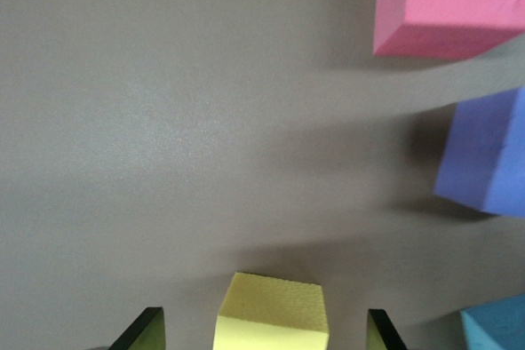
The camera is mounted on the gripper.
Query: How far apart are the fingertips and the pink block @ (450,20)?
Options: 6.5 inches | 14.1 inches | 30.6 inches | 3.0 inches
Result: 6.5 inches
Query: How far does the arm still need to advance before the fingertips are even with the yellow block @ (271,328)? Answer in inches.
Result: 0.5 inches
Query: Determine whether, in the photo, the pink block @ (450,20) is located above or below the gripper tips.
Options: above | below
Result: above
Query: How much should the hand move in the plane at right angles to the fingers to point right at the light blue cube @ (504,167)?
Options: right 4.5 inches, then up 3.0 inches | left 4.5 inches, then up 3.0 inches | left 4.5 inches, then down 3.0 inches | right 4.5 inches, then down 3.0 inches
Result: right 4.5 inches, then up 3.0 inches
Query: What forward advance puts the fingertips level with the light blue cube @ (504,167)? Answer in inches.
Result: 0.2 inches
